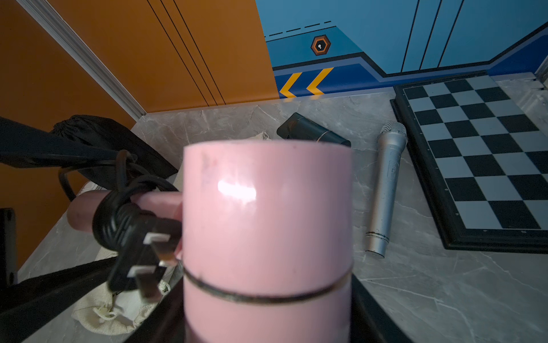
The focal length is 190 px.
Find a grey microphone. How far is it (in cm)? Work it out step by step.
Pixel: (391, 139)
Endpoints: (372, 251), (395, 121)
Span in pixels = √((395 − 372)² + (251 − 121)²) = 132 px
True span ≈ 22.4 cm
Depth = focal length × true span ÷ span in pixels = 190 × 22.4 ÷ 132 = 32.2 cm
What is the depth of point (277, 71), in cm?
54.7
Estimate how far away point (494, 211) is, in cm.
24.8
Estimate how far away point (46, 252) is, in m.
0.492
